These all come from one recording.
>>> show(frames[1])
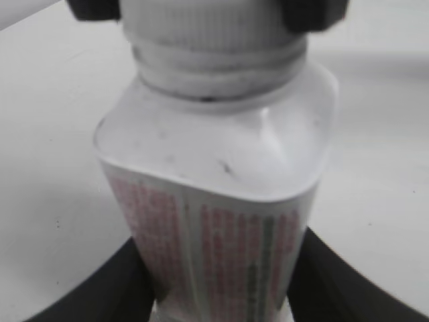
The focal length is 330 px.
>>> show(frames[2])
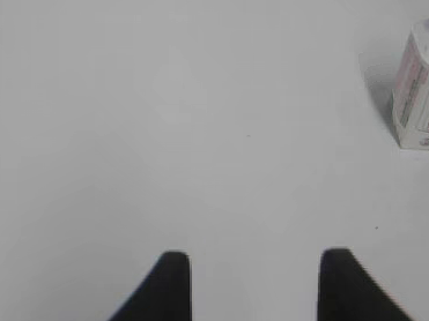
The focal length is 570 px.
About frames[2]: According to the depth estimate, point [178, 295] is 101 mm from the camera.
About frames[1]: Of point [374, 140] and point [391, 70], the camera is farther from point [391, 70].
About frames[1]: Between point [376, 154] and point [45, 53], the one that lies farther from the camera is point [45, 53].
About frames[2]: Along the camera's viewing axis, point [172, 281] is 104 mm out.
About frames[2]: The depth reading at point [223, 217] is 363 mm.
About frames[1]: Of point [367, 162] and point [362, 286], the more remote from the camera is point [367, 162].
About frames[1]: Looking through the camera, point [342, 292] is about 75 mm away.
